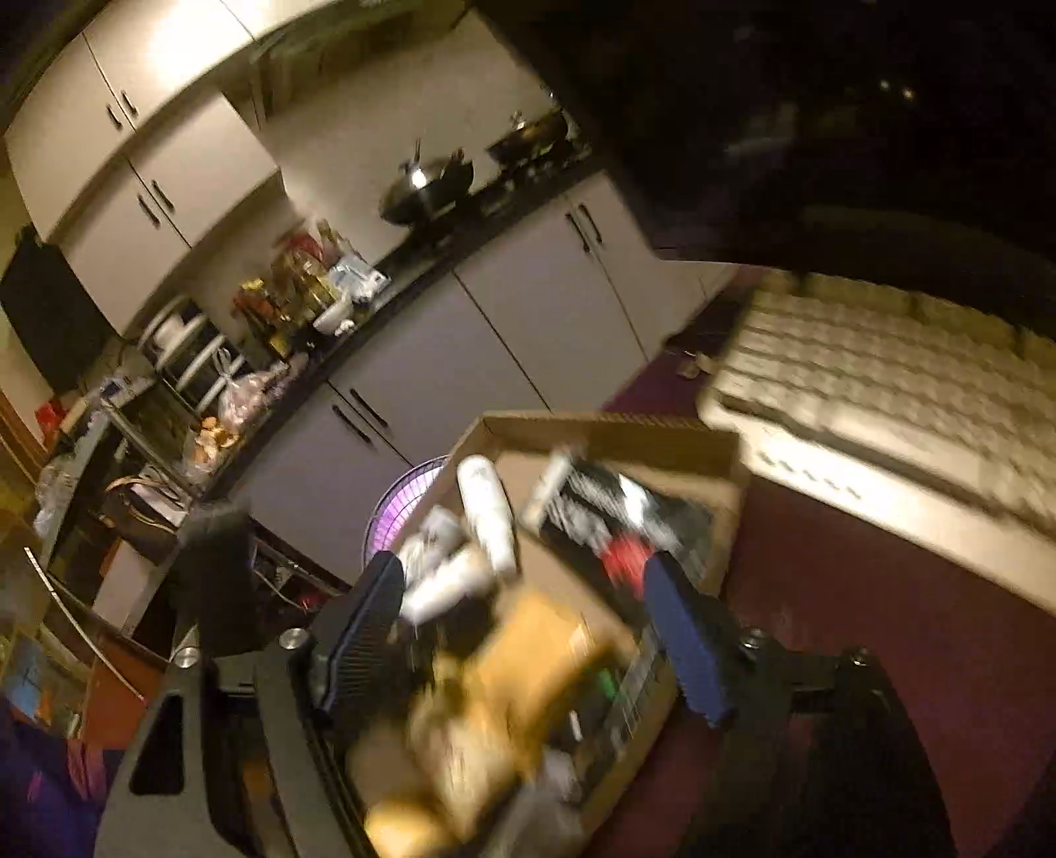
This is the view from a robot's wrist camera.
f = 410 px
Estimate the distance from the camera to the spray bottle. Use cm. Around 25.8 cm.
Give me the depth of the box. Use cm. Its depth is about 25.3 cm.
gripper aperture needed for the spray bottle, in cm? 3.1 cm wide.
